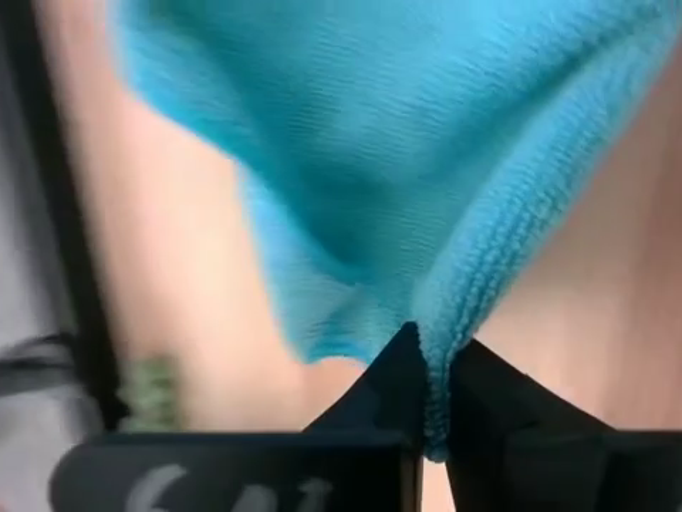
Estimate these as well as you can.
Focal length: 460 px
which farther the spot at pixel 218,246 vs the spot at pixel 478,266: spot at pixel 218,246
the spot at pixel 500,416 z-depth (m): 0.060
closer one (the spot at pixel 368,323, the spot at pixel 462,189): spot at pixel 462,189
